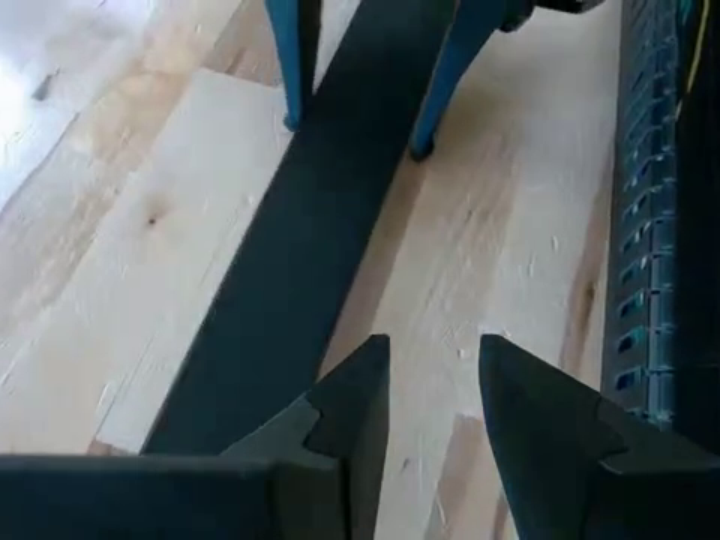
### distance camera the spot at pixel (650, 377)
15.7 centimetres.

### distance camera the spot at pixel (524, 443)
7.8 centimetres.

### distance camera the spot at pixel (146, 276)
21.8 centimetres.

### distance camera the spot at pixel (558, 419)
6.6 centimetres.

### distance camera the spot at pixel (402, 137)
23.7 centimetres.

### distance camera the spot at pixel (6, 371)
20.5 centimetres.

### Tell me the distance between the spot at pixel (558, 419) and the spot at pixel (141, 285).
19.4 centimetres.

